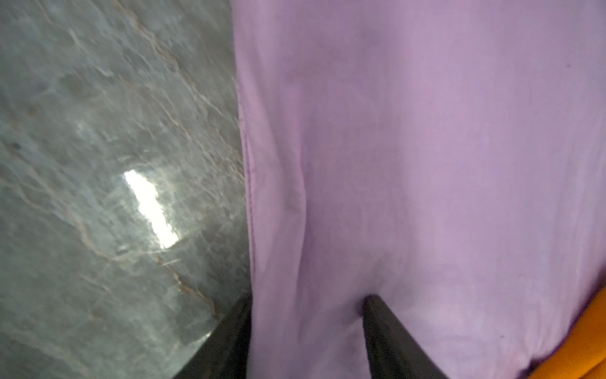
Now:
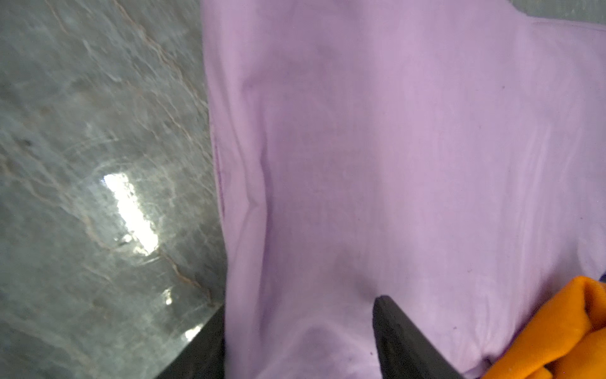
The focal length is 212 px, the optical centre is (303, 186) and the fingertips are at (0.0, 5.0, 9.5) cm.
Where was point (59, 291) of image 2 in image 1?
[57, 301]
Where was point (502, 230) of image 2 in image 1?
[557, 229]
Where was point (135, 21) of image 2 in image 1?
[126, 7]
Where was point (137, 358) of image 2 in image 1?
[139, 371]
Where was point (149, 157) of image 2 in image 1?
[145, 158]
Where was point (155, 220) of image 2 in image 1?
[153, 227]
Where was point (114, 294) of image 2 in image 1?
[114, 304]
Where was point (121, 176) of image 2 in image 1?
[117, 179]
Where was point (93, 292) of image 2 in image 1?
[91, 302]
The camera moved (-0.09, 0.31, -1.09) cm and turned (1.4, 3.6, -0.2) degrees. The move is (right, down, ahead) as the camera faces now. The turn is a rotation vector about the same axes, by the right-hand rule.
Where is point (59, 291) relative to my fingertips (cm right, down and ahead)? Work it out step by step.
In image 1: (57, 301)
Lens distortion: small
Without the rotation = (57, 301) rotated by (-1.4, -3.6, 0.2) degrees = (19, 317)
Parallax in x = 19 - 59 = -40 px
Pixels from centre = 19 - 303 = -284 px
Depth = (focal length * move right - pixels from centre * move ahead) / parallax = (212 * (-0.09) - (-284) * (-1.09)) / (-40) = (-19.08 - 309.56) / (-40) = -328.64 / (-40) = 8.2 cm
Right of the camera: about -9.5 cm
Down from the camera: about 3.8 cm
Offset = (right, down, depth) - fingertips = (-9.5, 3.8, 8.2) - (0.0, 5.0, 9.5) = (-9.5, -1.2, -1.3) cm
Would closing now pinch that exact spot? no
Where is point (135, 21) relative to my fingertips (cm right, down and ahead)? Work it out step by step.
In image 1: (126, 7)
Lens distortion: small
Without the rotation = (126, 7) rotated by (-1.4, -3.6, 0.2) degrees = (107, 5)
Parallax in x = 107 - 135 = -28 px
Pixels from centre = 107 - 303 = -196 px
Depth = (focal length * move right - pixels from centre * move ahead) / parallax = (212 * (-0.09) - (-196) * (-1.09)) / (-28) = (-19.08 - 213.64) / (-28) = -232.72 / (-28) = 8.3 cm
Right of the camera: about -6.6 cm
Down from the camera: about -6.1 cm
Offset = (right, down, depth) - fingertips = (-6.6, -6.1, 8.3) - (0.0, 5.0, 9.5) = (-6.6, -11.1, -1.2) cm
Would closing now pinch that exact spot? no
